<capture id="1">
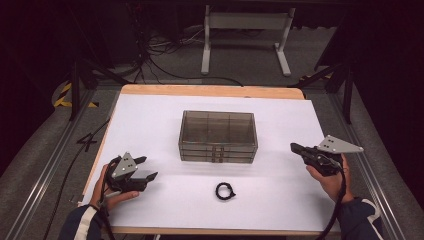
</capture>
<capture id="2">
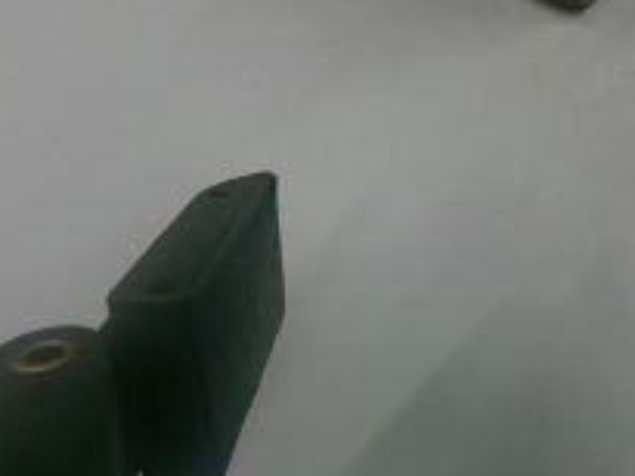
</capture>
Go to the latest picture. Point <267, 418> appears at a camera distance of 5.1 inches.
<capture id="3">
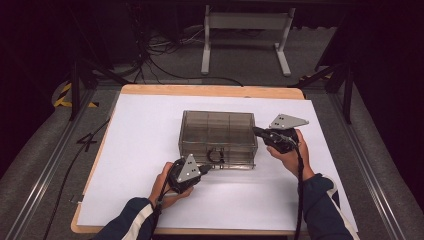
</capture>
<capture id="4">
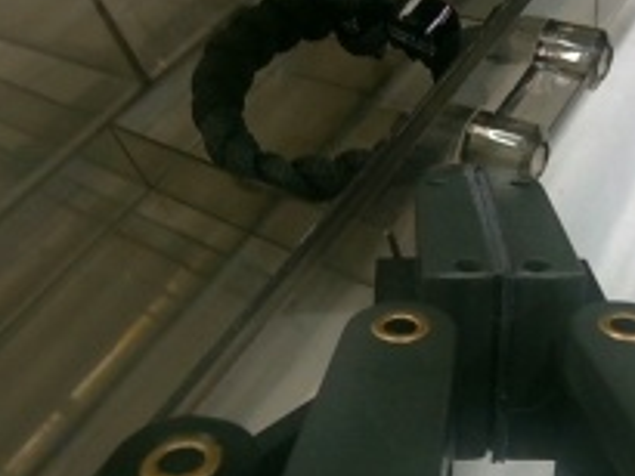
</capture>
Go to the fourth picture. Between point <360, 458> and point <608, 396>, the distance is 1.0 inches.
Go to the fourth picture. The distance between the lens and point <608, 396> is 2.4 inches.
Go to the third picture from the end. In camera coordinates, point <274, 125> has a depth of 6.9 inches.
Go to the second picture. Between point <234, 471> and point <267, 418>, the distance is 0.4 inches.
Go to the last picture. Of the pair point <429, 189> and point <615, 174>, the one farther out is point <615, 174>.
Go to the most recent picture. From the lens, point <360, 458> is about 2.2 inches away.
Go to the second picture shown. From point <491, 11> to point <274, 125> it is 2.7 inches.
